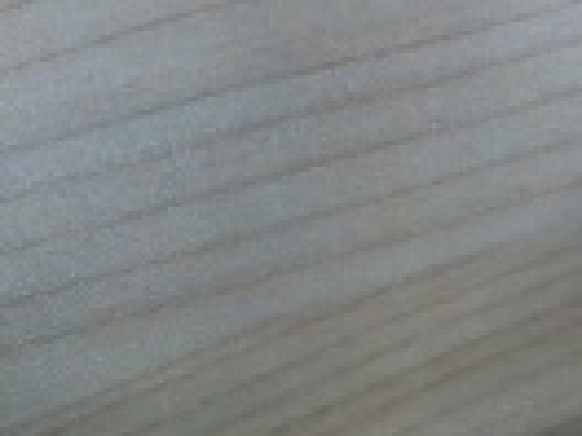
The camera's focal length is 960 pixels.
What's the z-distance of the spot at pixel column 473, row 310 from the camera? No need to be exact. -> 103 millimeters
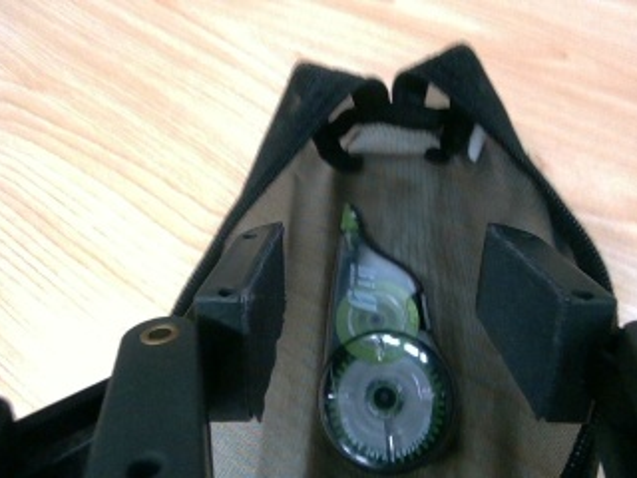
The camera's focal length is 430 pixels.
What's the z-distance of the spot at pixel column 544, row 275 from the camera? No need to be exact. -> 74 millimeters
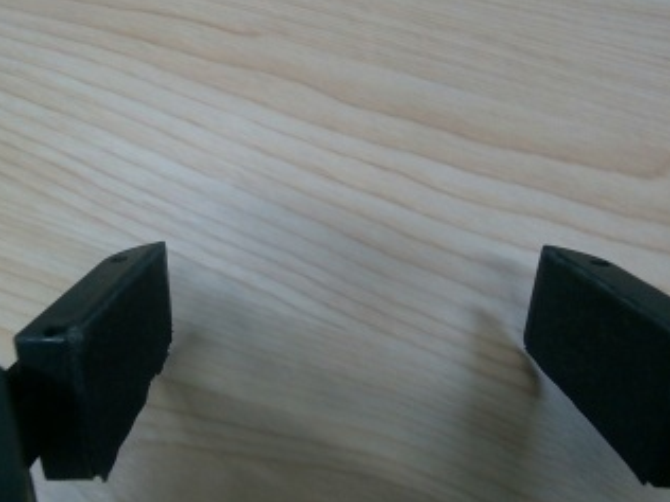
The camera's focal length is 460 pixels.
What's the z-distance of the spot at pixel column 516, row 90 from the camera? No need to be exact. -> 147 millimeters
